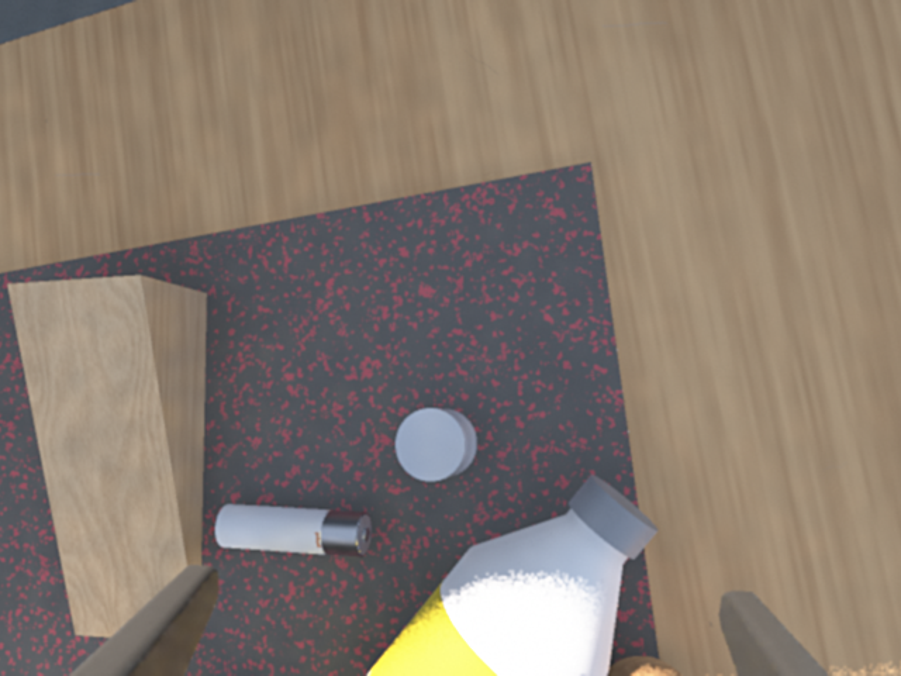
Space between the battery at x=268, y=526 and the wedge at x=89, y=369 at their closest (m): 0.017
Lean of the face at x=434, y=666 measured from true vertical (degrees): 62
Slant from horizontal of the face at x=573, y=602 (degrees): 35
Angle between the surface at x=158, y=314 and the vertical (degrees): 0
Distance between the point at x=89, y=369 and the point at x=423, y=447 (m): 0.150
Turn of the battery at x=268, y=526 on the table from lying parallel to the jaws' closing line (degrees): 1
